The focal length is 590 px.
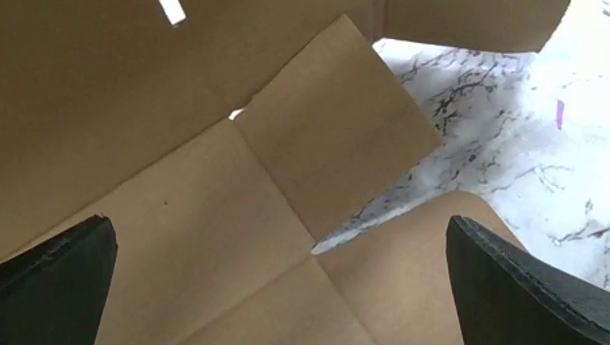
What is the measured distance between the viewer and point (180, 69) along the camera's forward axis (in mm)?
177

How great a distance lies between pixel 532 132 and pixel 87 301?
16.2cm

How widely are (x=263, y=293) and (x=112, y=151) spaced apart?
6.9 centimetres

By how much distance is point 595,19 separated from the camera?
0.750 ft

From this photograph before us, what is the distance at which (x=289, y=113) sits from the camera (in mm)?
220

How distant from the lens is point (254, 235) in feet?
0.68

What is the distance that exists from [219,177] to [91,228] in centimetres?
8.4

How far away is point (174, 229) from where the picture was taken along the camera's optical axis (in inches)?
8.28

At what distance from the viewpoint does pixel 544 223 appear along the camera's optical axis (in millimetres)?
201

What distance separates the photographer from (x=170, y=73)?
17.6 cm

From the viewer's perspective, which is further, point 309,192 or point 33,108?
point 309,192

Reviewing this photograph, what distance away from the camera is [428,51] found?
0.23 m

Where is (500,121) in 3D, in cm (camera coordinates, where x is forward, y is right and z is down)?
(21.6, 7.2, -1.9)

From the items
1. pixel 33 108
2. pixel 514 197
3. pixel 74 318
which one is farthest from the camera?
pixel 514 197

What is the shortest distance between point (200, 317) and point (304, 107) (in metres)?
0.08

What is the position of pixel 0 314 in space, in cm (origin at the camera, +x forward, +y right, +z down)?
(9.4, -4.9, 2.3)

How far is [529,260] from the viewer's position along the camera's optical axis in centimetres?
11.1

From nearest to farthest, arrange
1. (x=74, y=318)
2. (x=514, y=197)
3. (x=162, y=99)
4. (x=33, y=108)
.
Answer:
(x=74, y=318) < (x=33, y=108) < (x=162, y=99) < (x=514, y=197)

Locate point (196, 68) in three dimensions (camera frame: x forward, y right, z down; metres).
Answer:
(0.181, -0.034, -0.033)

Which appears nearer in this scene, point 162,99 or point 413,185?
point 162,99

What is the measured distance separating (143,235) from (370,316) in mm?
85

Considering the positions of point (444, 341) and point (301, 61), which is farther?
point (301, 61)

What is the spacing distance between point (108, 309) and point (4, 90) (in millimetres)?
92
